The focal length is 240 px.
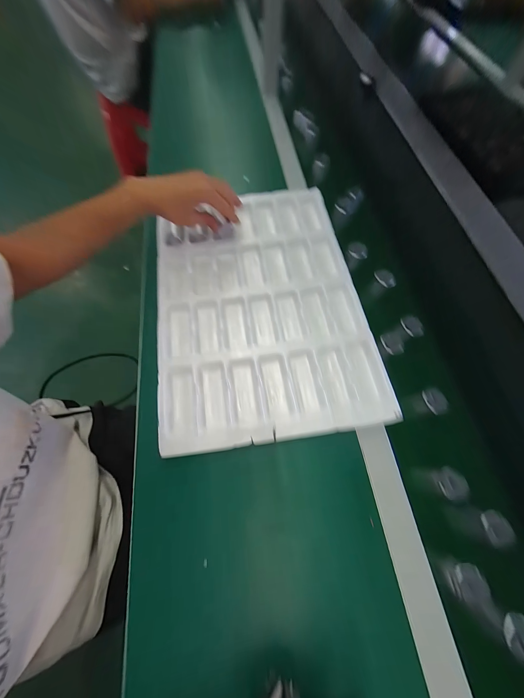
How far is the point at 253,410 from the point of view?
0.339 meters

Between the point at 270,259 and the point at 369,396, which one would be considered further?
the point at 270,259

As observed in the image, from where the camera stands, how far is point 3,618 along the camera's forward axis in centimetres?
22.5

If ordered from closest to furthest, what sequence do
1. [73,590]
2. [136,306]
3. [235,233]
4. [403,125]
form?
[73,590]
[235,233]
[403,125]
[136,306]

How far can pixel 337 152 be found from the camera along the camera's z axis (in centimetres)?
84.9

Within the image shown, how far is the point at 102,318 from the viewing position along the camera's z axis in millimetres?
1278

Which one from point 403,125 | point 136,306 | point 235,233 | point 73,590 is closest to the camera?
point 73,590

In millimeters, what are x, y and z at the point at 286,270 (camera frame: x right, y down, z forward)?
(44, -142, 439)

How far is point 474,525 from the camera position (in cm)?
30.6

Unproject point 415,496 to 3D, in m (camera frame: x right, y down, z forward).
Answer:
(0.212, 0.204, 0.334)

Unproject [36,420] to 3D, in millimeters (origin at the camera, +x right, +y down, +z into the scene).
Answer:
(-268, 85, 288)

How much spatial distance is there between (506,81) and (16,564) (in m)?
1.445

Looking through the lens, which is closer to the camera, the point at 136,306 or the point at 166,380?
the point at 166,380

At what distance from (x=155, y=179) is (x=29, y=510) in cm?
44.0

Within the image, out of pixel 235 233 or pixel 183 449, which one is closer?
pixel 183 449

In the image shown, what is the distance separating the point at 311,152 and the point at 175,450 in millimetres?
758

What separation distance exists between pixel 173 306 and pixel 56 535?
0.325m

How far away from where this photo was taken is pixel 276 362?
0.366 m

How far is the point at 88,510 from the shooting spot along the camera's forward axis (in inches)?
12.94

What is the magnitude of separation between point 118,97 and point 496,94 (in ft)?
4.215

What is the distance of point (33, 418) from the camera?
0.945ft

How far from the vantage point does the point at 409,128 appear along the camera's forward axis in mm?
806

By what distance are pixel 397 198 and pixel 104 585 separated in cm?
140.8
